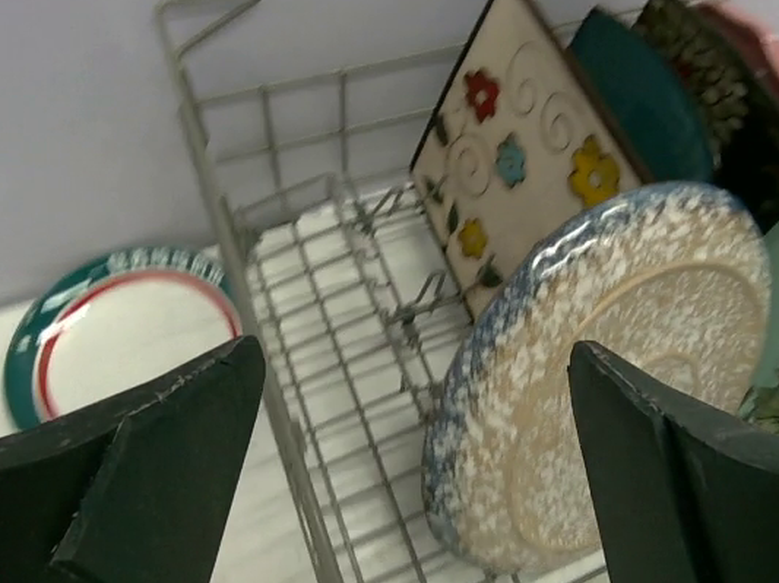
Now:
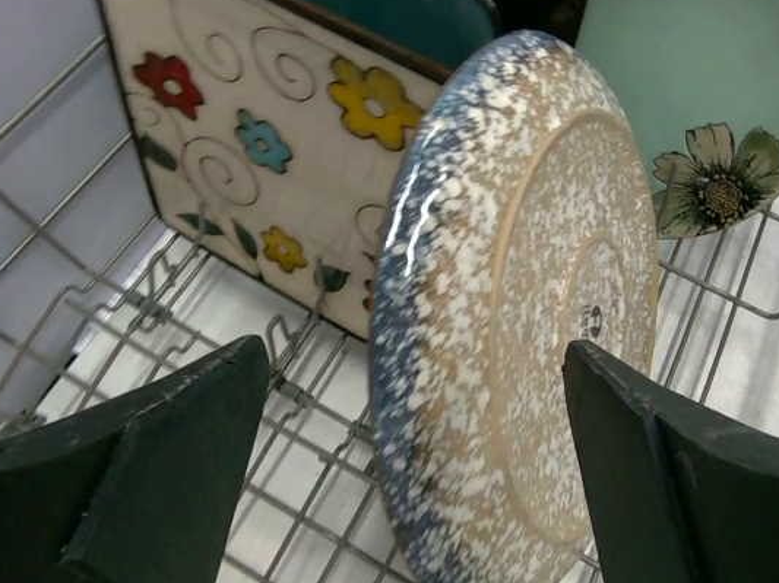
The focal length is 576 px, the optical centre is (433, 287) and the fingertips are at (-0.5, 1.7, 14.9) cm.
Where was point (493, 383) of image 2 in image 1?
[549, 372]
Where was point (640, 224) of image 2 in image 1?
[731, 385]
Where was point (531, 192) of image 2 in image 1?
[654, 283]
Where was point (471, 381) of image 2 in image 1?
[538, 356]
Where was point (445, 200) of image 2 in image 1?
[595, 244]
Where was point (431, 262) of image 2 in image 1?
[564, 270]
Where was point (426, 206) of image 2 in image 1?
[581, 240]
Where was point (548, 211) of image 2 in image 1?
[659, 307]
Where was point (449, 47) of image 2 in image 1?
[668, 173]
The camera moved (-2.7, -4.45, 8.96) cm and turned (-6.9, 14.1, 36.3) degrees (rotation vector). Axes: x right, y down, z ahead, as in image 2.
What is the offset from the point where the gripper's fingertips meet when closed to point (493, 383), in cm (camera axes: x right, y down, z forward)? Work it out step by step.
Same point in image 1: (549, 372)
Lens distortion: small
Without the rotation = (549, 372) rotated by (6.9, -14.1, -36.3) degrees = (420, 265)
Parallax in y = 265 - 383 = -118 px
Pixels from centre = 265 - 287 = -22 px
Depth = (focal length × move down - pixels from centre × move ahead) / parallax = (576 × (-4.45) - (-22) × 8.96) / (-118) = (-2563.2 - (-197.12)) / (-118) = -2366.08 / (-118) = 20.1 cm
Right of the camera = (x - centre x) × depth / focal length = (493 - 433) × 20.1 / 576 = 2.1 cm
Down from the camera = (y - centre y) × depth / focal length = (383 - 287) × 20.1 / 576 = 3.4 cm
From the fingertips = (right, down, depth) - fingertips = (2.1, 3.4, 20.1) - (-0.5, 1.7, 14.9) = (2.6, 1.7, 5.2) cm
Between the fingers? no
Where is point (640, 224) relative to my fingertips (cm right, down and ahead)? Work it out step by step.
Same point in image 1: (731, 385)
Lens distortion: small
Without the rotation = (731, 385) rotated by (6.9, -14.1, -36.3) degrees = (557, 177)
Parallax in x = 557 - 640 = -83 px
Pixels from centre = 557 - 433 = 124 px
Depth = (focal length × move right - pixels from centre × move ahead) / parallax = (576 × (-2.7) - 124 × 8.96) / (-83) = (-1555.2 - 1111.04) / (-83) = -2666.24 / (-83) = 32.1 cm
Right of the camera = (x - centre x) × depth / focal length = (640 - 433) × 32.1 / 576 = 11.5 cm
Down from the camera = (y - centre y) × depth / focal length = (224 - 287) × 32.1 / 576 = -3.5 cm
From the fingertips = (right, down, depth) - fingertips = (11.5, -3.5, 32.1) - (-0.5, 1.7, 14.9) = (12.0, -5.2, 17.2) cm
Between the fingers? no
